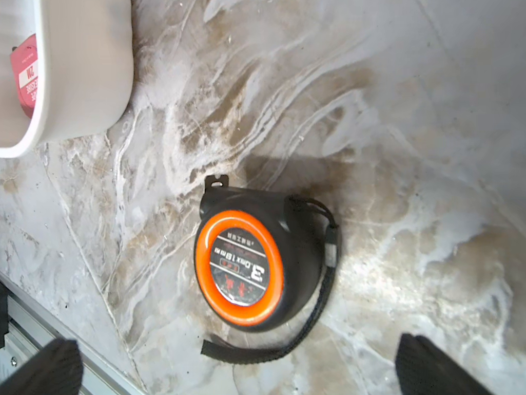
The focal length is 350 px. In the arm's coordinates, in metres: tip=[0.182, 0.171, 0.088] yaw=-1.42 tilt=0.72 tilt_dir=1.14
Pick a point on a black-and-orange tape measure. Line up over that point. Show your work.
Black-and-orange tape measure: at (251, 267)
Spot straight below the gripper: (335, 270)
Offset right in the image: about -0.025 m
Offset up in the image: about 0.005 m
Image right, in the arm's axes = (cos(yaw), sin(yaw)) = (cos(-1.42), sin(-1.42)) = (0.150, -0.989)
Image up, in the arm's axes = (-sin(yaw), cos(yaw)) = (0.989, 0.150)
Move = offset right * image right + offset up * image up = -0.025 * (0.150, -0.989) + 0.005 * (0.989, 0.150) = (0.001, 0.025) m
New position = tip + move = (0.182, 0.171) + (0.001, 0.025) = (0.183, 0.196) m
Length of the move = sqrt(0.001^2 + 0.025^2) = 0.025 m
Lined up already (within 0.02 m)? 0.025 >= 0.02, so no
